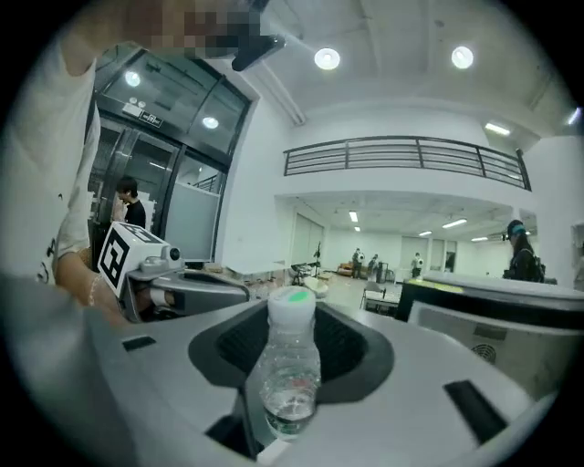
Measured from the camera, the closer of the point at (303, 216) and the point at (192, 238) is the point at (192, 238).
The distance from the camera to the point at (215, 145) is 2.19 meters.
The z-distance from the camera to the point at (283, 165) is 3.59 meters.
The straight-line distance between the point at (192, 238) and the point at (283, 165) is 2.90 meters.
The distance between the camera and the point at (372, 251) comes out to 6.44 meters.
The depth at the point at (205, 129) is 1.93 meters.
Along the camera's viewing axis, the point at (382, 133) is 2.38 meters out.
